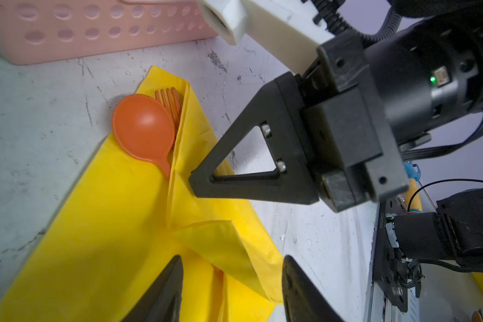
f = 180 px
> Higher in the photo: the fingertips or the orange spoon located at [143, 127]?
In the photo, the orange spoon located at [143, 127] appears higher than the fingertips.
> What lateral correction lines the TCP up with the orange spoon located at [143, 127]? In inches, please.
Looks like 2.4 in to the left.
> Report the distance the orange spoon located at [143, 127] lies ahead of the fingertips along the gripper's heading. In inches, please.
The orange spoon located at [143, 127] is 2.5 in ahead.
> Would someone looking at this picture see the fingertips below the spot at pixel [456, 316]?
No.
